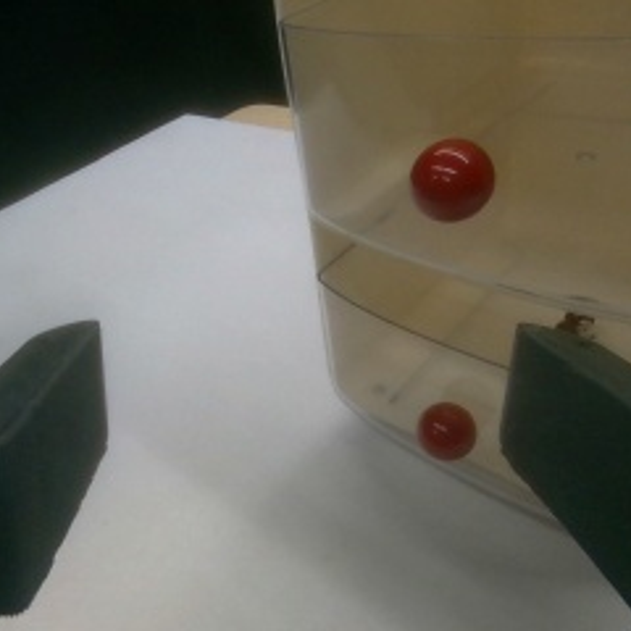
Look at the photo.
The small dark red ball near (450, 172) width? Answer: Maybe 1.6 cm.
